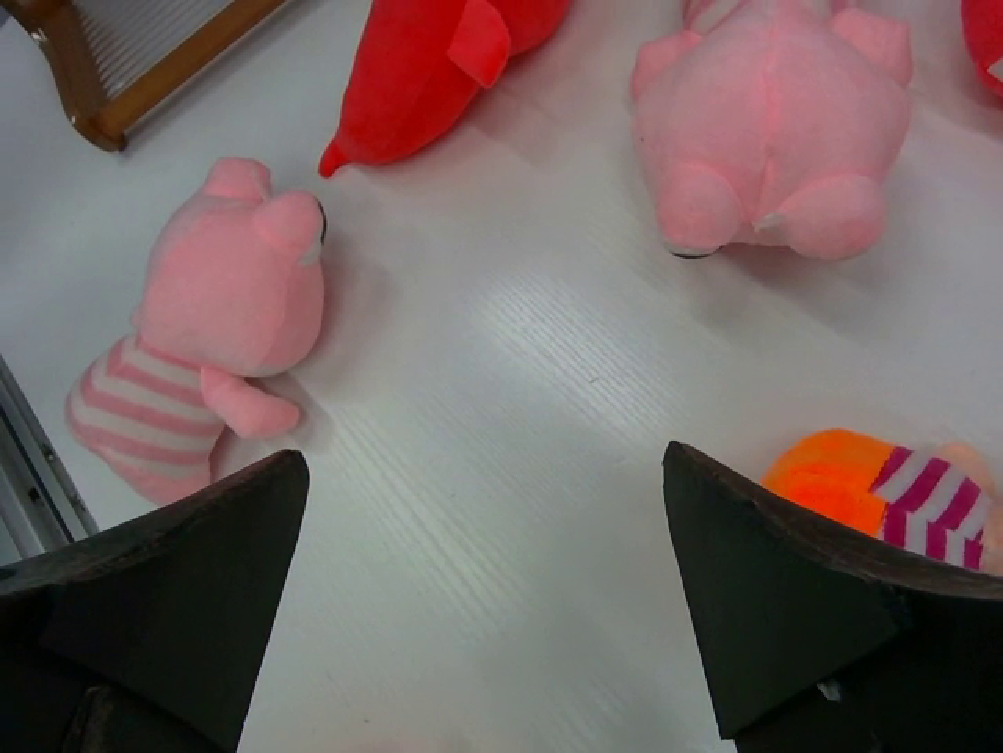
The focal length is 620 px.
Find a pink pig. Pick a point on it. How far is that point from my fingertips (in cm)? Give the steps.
Where the fingertips would meet: at (482, 461), depth ~ 14.9 cm
Pink pig: at (771, 121), depth ~ 23.6 cm
Forward = object depth - fingertip depth = 23.6 - 14.9 = 8.7 cm
Right of the fingertips ~ 10.8 cm
Down from the fingertips ~ -11.9 cm
Total distance = sqrt(forward**2 + right**2 + down**2) = sqrt(8.7**2 + 10.8**2 + (-11.9)**2) = 18.3 cm
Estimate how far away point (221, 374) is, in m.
0.34
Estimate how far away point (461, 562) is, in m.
0.32
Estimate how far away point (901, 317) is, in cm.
27.9
